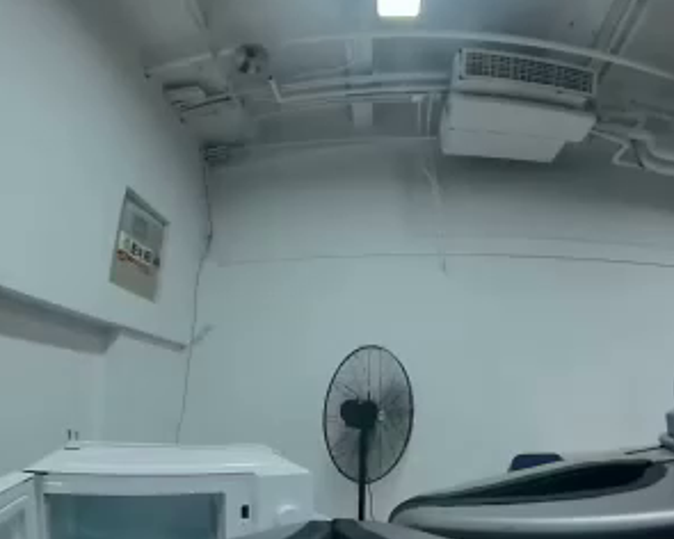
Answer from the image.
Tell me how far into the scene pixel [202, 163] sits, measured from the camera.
Roughly 270.5 cm.
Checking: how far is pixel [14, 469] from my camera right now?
Roughly 91.4 cm.
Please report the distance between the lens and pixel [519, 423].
Roughly 193.3 cm.
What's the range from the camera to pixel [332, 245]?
Roughly 252.2 cm.
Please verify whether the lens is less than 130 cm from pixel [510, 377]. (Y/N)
N.
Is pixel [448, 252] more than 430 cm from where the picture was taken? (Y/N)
N.
